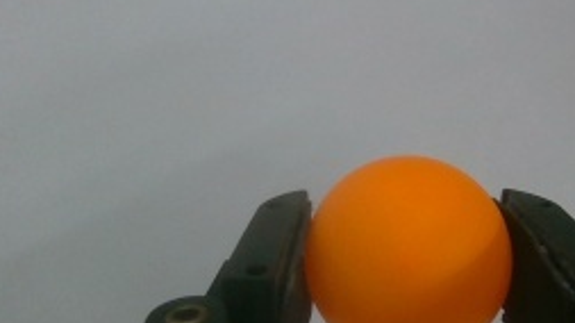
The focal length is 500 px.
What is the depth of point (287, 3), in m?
0.253
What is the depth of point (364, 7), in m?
0.267
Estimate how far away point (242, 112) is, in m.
0.213
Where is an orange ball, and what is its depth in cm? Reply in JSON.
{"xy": [407, 239], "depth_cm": 7.1}
